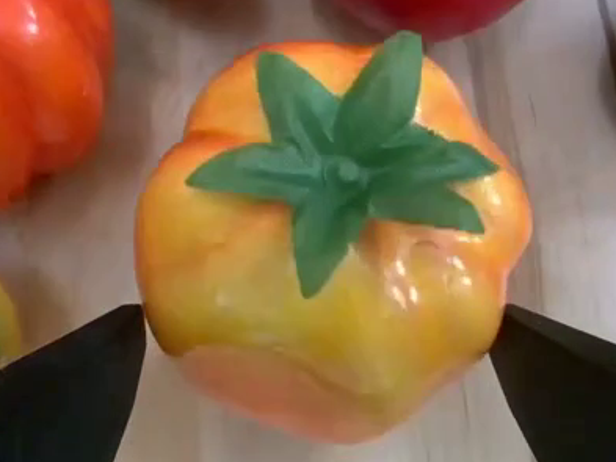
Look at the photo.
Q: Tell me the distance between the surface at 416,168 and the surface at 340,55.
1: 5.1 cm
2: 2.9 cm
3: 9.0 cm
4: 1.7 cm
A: 2
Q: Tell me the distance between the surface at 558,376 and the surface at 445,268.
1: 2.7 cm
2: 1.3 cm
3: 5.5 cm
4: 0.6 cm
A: 1
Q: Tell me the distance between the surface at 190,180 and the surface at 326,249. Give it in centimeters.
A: 2.5 cm
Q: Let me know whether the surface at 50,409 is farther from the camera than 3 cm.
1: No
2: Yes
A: 2
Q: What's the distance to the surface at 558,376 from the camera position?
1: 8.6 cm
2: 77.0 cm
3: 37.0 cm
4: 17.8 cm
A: 1
